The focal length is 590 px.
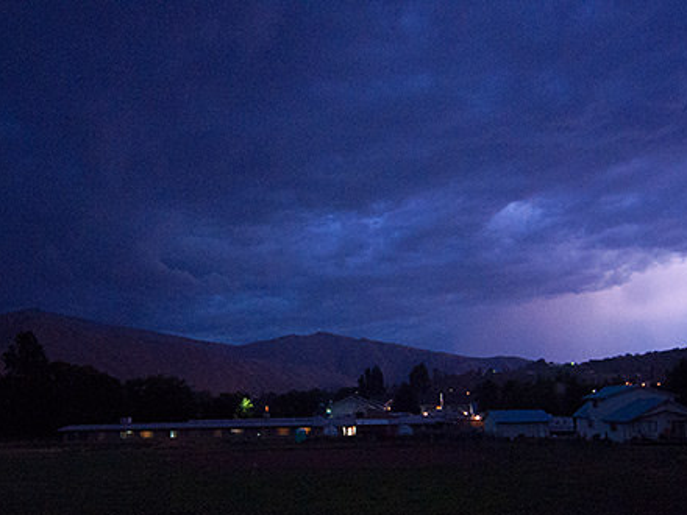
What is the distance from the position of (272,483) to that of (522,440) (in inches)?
1462

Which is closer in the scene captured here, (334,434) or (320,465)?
(320,465)

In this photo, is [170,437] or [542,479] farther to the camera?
[170,437]

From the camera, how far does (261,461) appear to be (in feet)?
132

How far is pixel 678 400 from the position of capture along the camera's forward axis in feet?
195

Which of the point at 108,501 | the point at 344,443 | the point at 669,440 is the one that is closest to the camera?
the point at 108,501

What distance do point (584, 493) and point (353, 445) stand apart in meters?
35.9

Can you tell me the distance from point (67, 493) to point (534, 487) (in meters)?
19.2

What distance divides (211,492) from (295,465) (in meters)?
12.2

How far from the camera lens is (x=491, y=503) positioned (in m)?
19.6

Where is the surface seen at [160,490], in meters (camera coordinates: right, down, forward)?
(-7.65, 9.82, 25.33)

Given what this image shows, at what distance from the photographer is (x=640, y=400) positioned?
55.0 metres

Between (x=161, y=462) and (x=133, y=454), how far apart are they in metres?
9.41

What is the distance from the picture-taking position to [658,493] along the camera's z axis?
68.9 ft

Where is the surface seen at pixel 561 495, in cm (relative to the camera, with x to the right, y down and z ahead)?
(804, 880, 2109)

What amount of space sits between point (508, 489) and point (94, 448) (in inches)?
1803

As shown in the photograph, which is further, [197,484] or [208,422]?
[208,422]

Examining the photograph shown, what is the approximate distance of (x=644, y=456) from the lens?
36.0 metres

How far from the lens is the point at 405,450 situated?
1939 inches

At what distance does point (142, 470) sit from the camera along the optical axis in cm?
3471

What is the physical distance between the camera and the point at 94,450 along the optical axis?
180ft

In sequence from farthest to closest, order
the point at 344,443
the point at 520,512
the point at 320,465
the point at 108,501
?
1. the point at 344,443
2. the point at 320,465
3. the point at 108,501
4. the point at 520,512

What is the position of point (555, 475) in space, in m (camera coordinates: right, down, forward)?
(10.18, 10.49, 27.50)
